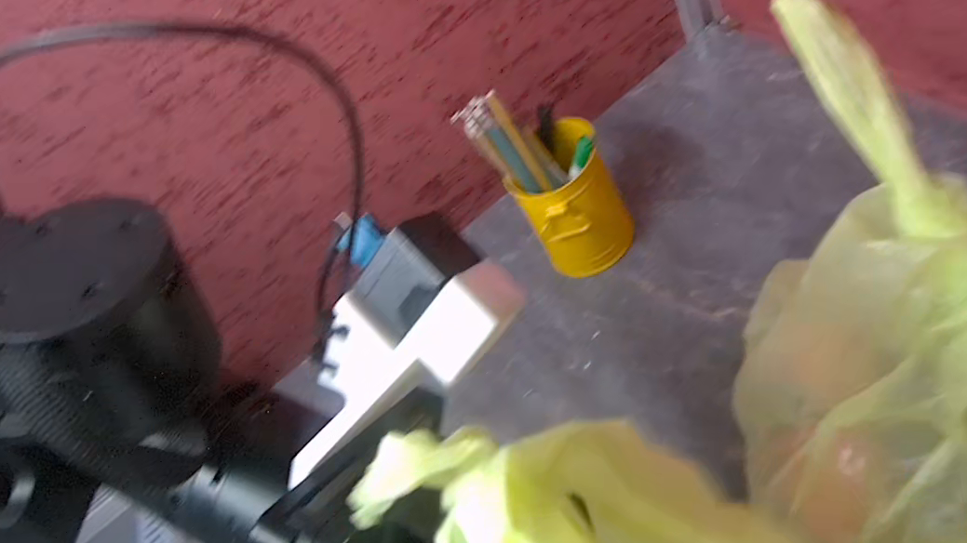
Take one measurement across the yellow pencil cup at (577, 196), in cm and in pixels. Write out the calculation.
Real size: about 8.3 cm
Edges: (532, 224), (610, 177)
Size in pixels = sqrt((610 - 532)^2 + (224 - 177)^2) = 91 px
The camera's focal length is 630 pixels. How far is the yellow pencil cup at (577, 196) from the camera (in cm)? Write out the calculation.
Distance from the camera = focal length * real size / size in pixels = 630 * 8.3 / 91 = 57.5 cm
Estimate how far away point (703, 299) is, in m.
0.554
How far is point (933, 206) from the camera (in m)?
0.289
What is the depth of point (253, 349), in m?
0.737
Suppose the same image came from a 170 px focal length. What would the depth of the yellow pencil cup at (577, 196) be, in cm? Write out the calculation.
Distance from the camera = focal length * real size / size in pixels = 170 * 8.3 / 91 = 15.5 cm
